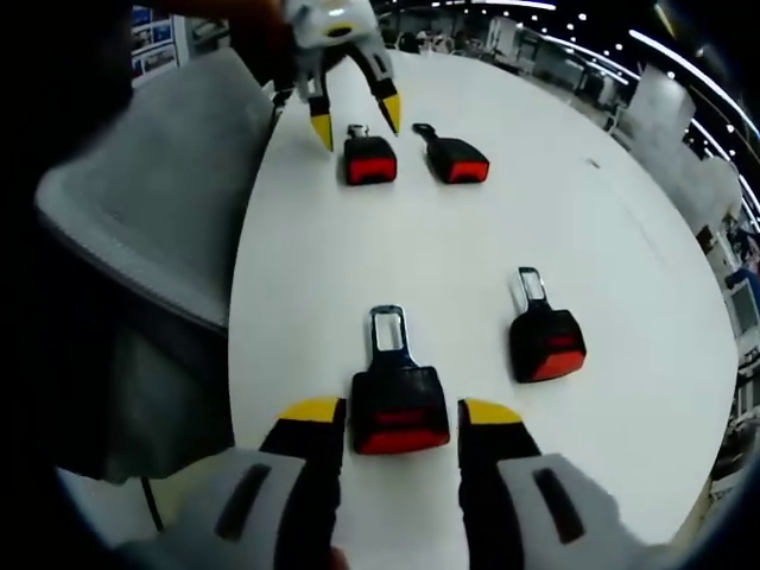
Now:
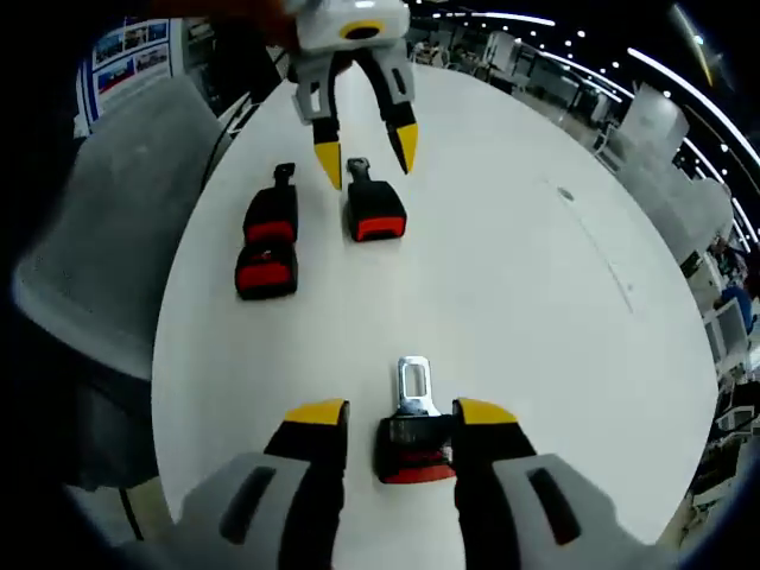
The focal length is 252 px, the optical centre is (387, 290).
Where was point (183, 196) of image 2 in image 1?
[243, 155]
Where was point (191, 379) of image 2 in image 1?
[292, 312]
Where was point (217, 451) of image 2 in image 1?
[333, 391]
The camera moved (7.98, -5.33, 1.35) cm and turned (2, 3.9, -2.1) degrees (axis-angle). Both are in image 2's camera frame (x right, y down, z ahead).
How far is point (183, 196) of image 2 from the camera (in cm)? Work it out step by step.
Match in image 1: (243, 155)
Lens distortion: too large to triangulate
Estimated depth ≈ 25.6 cm
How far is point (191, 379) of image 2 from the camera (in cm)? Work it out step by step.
Match in image 1: (292, 312)
Lens distortion: too large to triangulate
Estimated depth ≈ 14.8 cm
